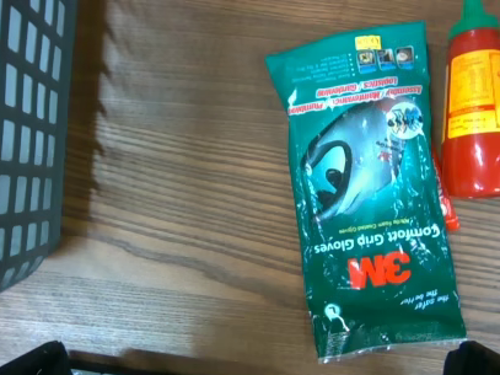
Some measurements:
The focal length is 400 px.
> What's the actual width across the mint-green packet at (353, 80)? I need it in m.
It measures about 0.126 m.
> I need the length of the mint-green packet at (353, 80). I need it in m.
0.282 m.
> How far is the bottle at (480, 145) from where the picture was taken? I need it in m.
Its depth is about 0.324 m.
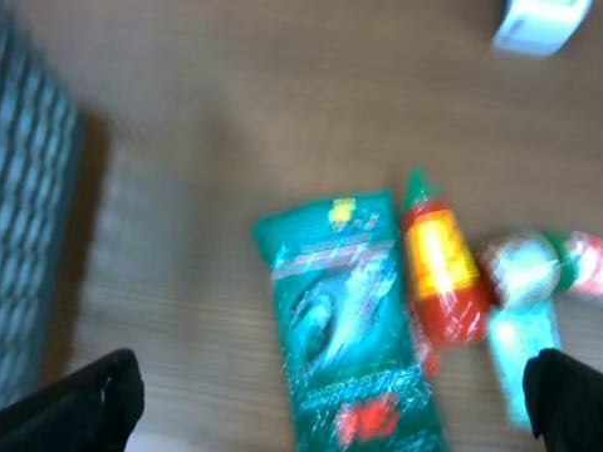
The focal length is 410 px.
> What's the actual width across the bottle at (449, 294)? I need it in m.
It measures about 0.059 m.
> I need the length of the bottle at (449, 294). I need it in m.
0.161 m.
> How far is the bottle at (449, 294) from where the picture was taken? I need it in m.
Its depth is about 0.379 m.
